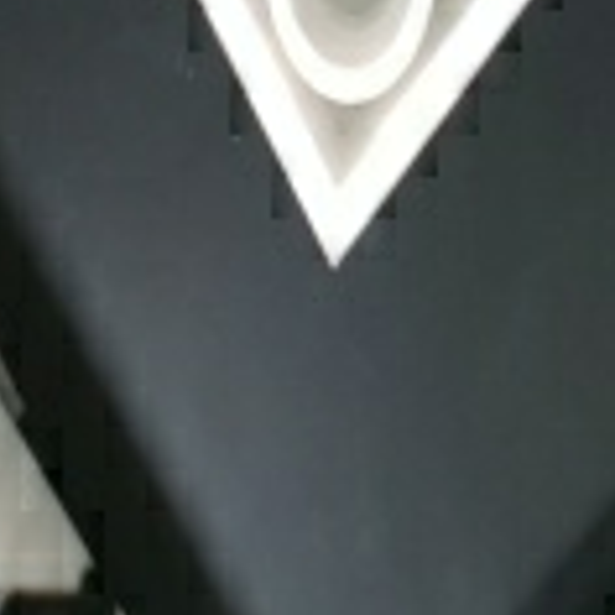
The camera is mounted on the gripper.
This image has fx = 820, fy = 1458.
distance from camera to pixel (513, 112): 7.2 inches
distance between pixel (607, 2) and pixel (513, 112): 1.0 inches
depth to pixel (570, 44): 7.1 inches
Distance (pixel (555, 169), pixel (200, 221)): 3.3 inches
pixel (304, 278) distance to camera: 7.7 inches
